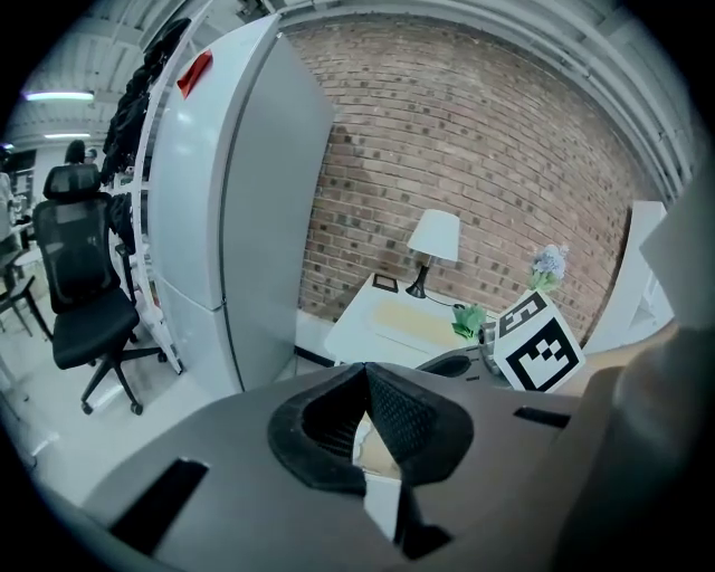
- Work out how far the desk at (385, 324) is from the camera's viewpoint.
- 38.5 centimetres, roughly.
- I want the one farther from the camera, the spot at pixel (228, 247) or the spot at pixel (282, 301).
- The spot at pixel (282, 301) is further.
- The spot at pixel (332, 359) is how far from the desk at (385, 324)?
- Approximately 85.1 centimetres.
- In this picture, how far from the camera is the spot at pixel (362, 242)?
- 85.0 centimetres.
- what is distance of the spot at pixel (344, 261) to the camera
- 90.3 centimetres from the camera.
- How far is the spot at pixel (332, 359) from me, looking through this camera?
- Estimated at 108.4 centimetres.
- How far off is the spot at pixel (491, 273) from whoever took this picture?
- Around 75.1 centimetres.
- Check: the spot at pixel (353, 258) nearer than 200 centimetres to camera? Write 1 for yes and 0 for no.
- 1
